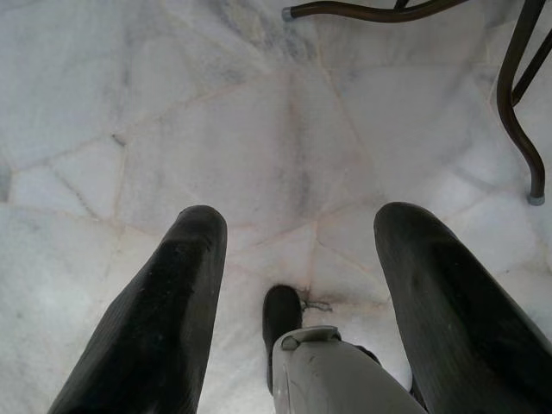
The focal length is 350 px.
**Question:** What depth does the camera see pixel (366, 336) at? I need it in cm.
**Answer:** That's 64.4 cm.

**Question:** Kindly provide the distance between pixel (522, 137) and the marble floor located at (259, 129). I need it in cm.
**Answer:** About 46.3 cm, straight-line.

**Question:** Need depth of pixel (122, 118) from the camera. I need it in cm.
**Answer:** That's 67.4 cm.

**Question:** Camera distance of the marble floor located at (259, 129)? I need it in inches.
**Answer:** Depth: 26.9 in.

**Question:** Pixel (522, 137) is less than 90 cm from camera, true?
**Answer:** Yes

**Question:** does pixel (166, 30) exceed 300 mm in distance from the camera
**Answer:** Yes

